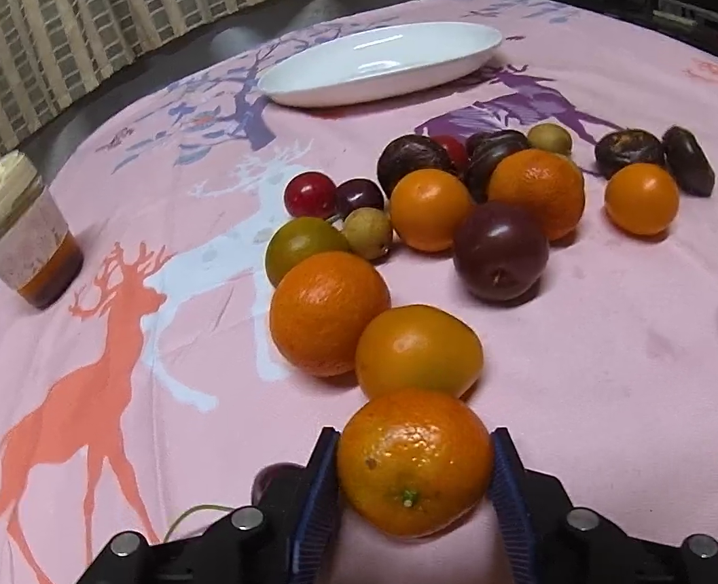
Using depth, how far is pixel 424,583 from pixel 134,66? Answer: 1.278 metres
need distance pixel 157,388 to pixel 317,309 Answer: 0.100 metres
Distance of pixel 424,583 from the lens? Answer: 0.096 metres
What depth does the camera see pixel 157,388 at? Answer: 0.178 metres
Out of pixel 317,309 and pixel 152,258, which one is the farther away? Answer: Pixel 152,258
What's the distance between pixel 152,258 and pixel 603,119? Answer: 0.333 metres
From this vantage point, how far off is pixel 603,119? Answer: 0.252 metres
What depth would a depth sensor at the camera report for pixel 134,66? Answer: 0.922 metres
